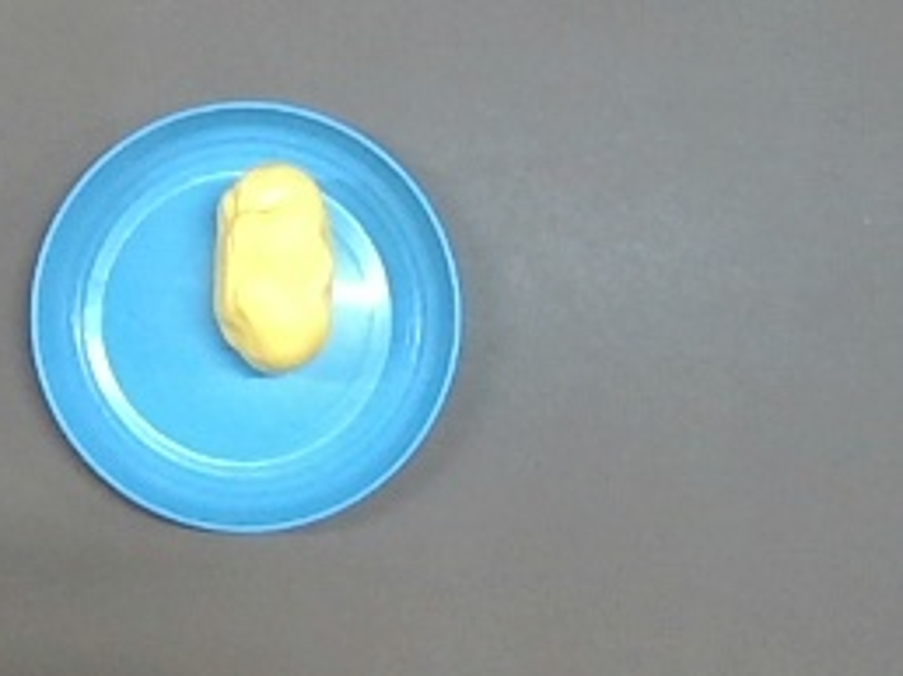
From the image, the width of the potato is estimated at 0.054 metres.
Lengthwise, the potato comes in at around 0.093 metres.
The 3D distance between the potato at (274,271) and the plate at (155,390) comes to 0.085 metres.
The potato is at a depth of 0.604 metres.
